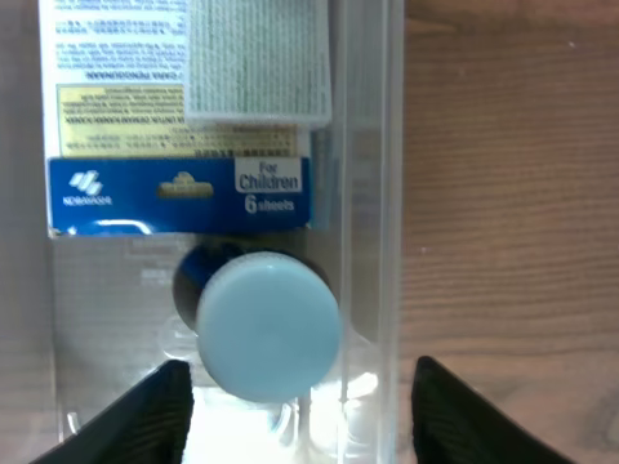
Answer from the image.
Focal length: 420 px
The container near (27, 322) closer than 4.3 inches to the fingertips? Write 1 for yes and 0 for no. Answer: 0
